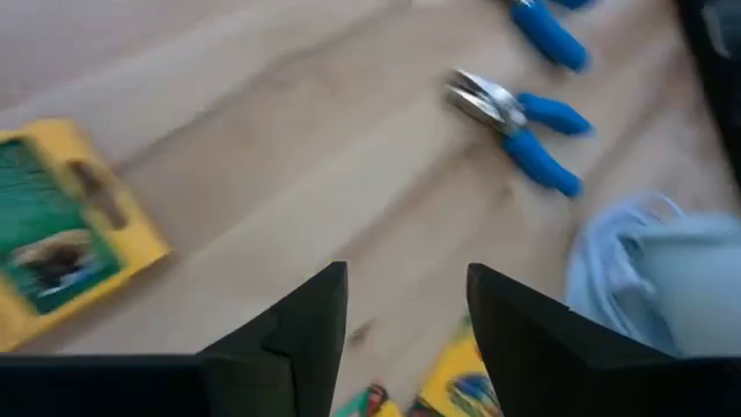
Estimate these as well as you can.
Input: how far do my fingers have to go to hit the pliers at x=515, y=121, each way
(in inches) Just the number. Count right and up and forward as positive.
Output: (3.4, 1.0, 6.6)
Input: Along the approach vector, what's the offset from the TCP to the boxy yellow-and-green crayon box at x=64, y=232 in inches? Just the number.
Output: 1.4
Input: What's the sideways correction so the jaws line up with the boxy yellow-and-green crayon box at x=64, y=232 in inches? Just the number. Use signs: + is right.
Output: -5.2
